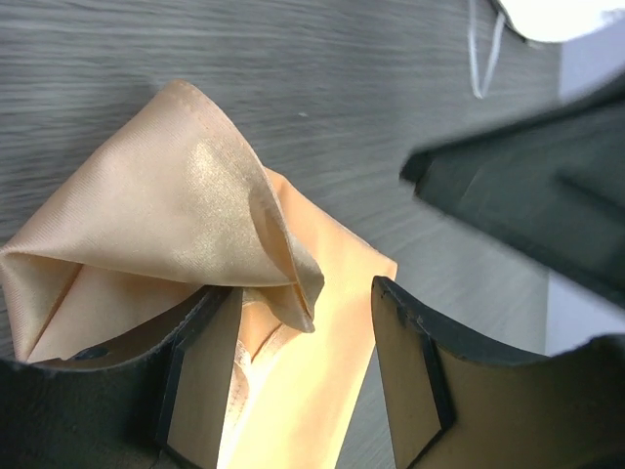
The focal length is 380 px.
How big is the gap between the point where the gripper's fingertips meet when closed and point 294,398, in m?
0.072

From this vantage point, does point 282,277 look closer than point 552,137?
No

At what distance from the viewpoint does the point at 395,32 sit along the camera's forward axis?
0.218m

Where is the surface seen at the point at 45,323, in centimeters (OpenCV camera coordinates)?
(-7.9, 2.6, 11.2)

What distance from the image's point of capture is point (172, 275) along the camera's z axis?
4.41 inches

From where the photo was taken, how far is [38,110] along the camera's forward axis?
10.8 centimetres

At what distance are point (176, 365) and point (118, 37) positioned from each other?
104 millimetres

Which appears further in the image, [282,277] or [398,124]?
[398,124]

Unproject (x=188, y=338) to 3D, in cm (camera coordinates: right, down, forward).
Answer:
(-2.8, 2.3, 8.7)

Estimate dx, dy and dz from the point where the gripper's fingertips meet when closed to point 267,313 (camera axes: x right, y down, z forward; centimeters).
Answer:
(-1.7, 1.5, 1.6)

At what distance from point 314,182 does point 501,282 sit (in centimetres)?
27.9

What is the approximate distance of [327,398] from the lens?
20.1 cm

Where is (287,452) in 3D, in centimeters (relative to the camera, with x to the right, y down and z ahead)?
(-1.3, 10.5, 18.5)

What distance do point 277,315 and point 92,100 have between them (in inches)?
4.04

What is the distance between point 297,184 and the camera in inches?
7.01

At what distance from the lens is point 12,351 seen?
0.359ft

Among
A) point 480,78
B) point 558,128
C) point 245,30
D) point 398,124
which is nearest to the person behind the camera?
point 558,128

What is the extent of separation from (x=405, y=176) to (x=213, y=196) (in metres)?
0.065

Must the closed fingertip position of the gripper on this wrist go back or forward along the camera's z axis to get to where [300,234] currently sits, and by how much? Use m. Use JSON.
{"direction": "forward", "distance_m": 0.026}

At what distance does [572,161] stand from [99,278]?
0.139m

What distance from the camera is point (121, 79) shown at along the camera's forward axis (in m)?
0.122

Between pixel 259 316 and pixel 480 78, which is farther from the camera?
pixel 480 78

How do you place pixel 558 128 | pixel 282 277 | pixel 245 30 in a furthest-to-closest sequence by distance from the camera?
pixel 245 30 → pixel 282 277 → pixel 558 128

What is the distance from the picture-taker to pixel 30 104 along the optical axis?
0.349ft

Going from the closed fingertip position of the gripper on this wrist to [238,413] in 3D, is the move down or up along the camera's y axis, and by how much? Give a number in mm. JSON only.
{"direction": "down", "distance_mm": 56}

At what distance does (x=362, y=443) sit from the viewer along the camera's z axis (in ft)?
0.786

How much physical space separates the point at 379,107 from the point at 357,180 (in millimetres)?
44
